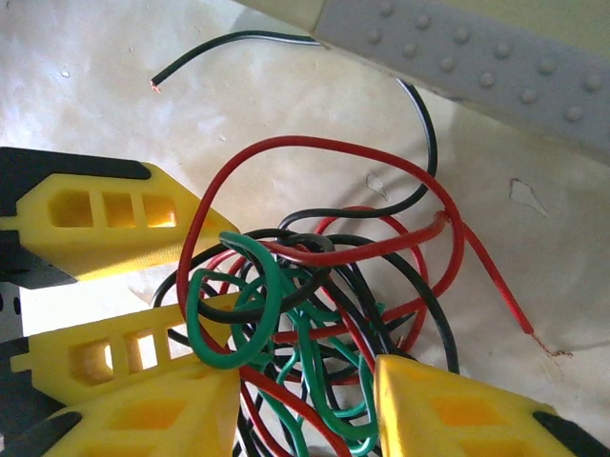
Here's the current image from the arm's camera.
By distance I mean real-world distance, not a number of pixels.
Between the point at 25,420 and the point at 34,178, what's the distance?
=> About 0.056 m, straight-line.
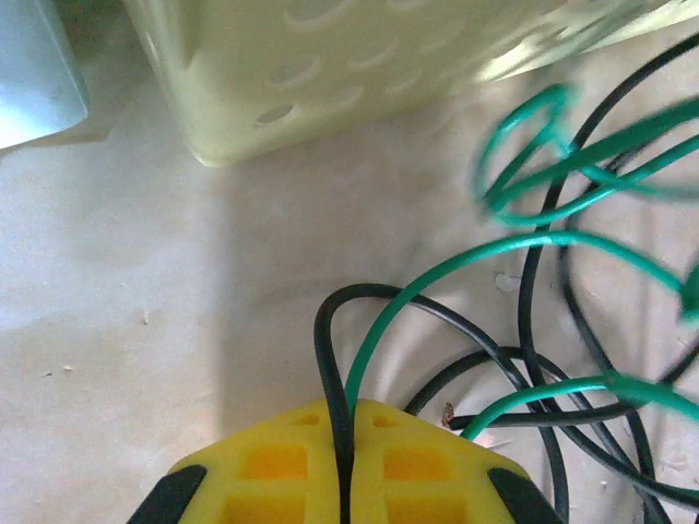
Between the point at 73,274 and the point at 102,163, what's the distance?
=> About 0.024 m, straight-line.
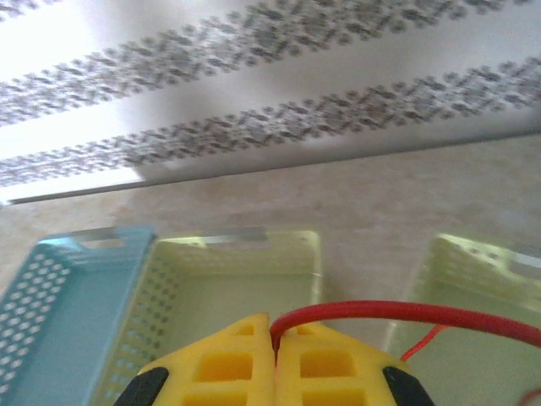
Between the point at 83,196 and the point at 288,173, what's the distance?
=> About 0.431 m, straight-line.
